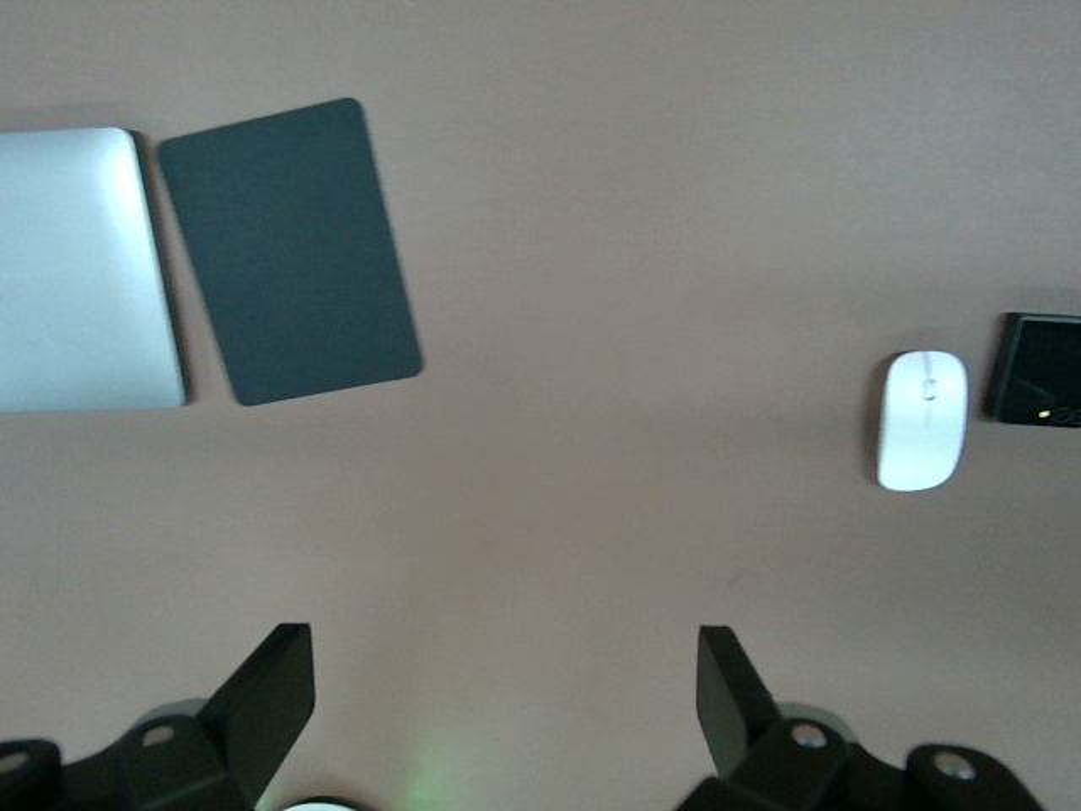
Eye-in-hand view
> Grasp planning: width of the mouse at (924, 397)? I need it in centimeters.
6.1
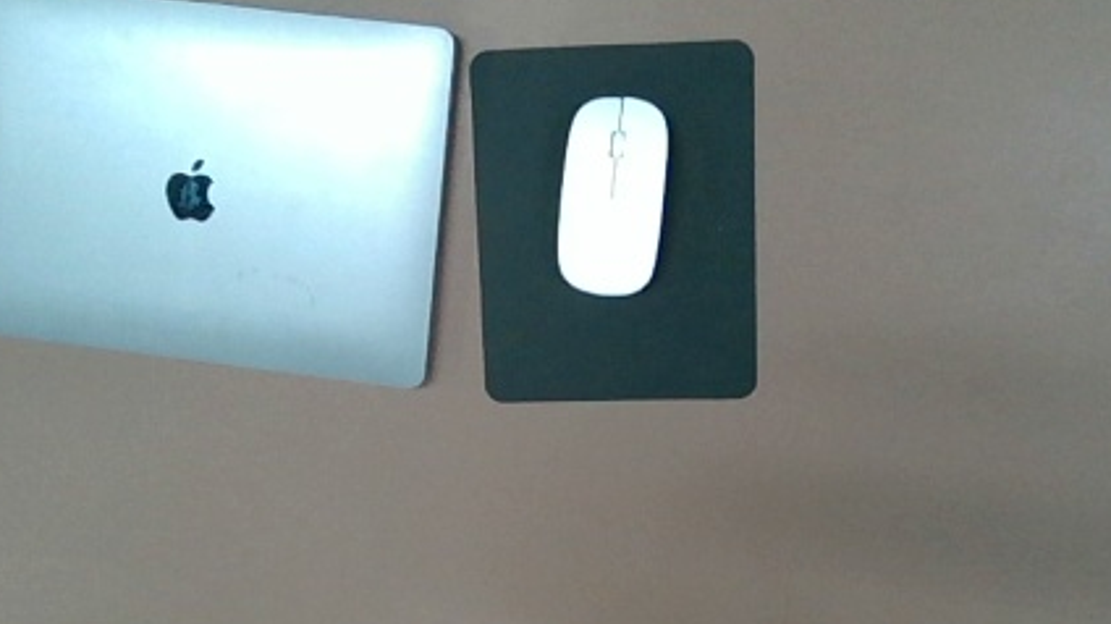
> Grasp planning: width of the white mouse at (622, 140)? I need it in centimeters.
6.1
